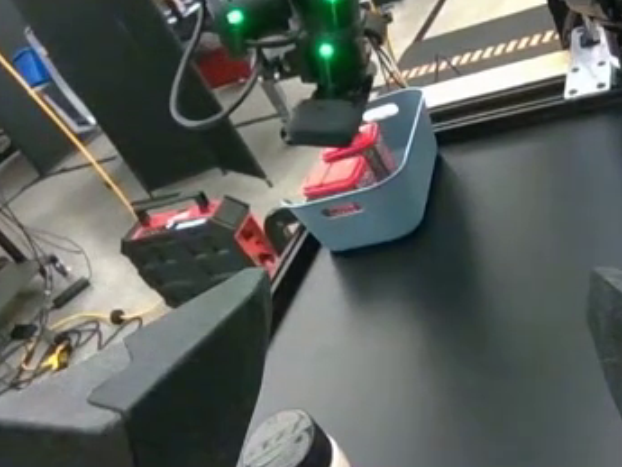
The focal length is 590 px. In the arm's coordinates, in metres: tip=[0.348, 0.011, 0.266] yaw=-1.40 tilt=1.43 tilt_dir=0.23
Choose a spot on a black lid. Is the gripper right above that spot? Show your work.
Black lid: pixel (287, 457)
Going straight down, the gripper lands: below the image
Error right in the image ≈ -0.125 m
Error up in the image ≈ 0.106 m
Image right, in the arm's axes = (cos(yaw), sin(yaw)) = (cos(-1.40), sin(-1.40)) = (0.170, -0.985)
Image up, in the arm's axes = (-sin(yaw), cos(yaw)) = (0.985, 0.170)
Move = error right * image right + error up * image up = -0.125 * (0.170, -0.985) + 0.106 * (0.985, 0.170) = (0.083, 0.141) m
Target = tip + move = (0.348, 0.011) + (0.083, 0.141) = (0.431, 0.152) m
Distance to move = sqrt(0.083^2 + 0.141^2) = 0.164 m
Lined up (within 0.02 m)? 0.164 >= 0.02, so no
